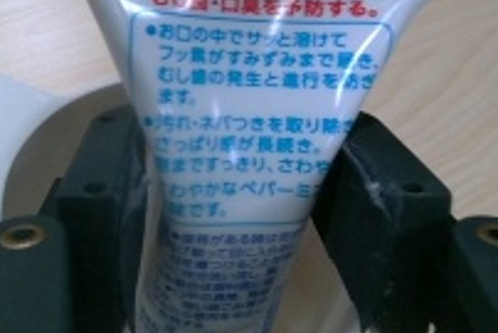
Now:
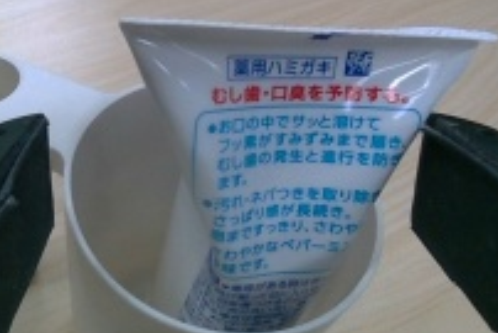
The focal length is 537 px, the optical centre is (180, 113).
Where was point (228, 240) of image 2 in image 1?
moved
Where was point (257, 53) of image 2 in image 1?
moved
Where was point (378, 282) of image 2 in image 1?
hidden
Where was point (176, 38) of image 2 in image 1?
moved
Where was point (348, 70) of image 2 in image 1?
moved
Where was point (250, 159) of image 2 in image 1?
moved
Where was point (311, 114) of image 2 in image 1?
moved
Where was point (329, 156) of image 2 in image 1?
moved
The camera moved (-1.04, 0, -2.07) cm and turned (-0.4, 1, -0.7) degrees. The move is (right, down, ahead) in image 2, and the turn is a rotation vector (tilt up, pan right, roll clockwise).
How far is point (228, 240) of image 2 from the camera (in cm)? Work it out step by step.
Match in image 1: it moved, so can't triangulate
Depth by eye ≈ 9.6 cm
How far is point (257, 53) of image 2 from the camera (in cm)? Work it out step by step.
Match in image 1: it moved, so can't triangulate
Depth by eye ≈ 8.5 cm
